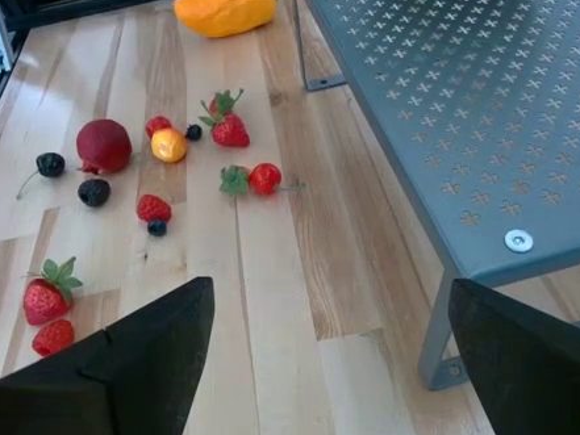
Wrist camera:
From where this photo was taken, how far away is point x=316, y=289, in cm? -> Close to 30.0 centimetres.
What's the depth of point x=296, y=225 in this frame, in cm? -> About 33.7 centimetres from the camera.
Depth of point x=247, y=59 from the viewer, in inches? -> Depth: 19.3 inches.
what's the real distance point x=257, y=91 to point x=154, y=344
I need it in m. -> Approximately 0.409 metres.
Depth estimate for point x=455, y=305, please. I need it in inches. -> Looks like 4.1 inches.
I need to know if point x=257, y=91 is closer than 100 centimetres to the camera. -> Yes.
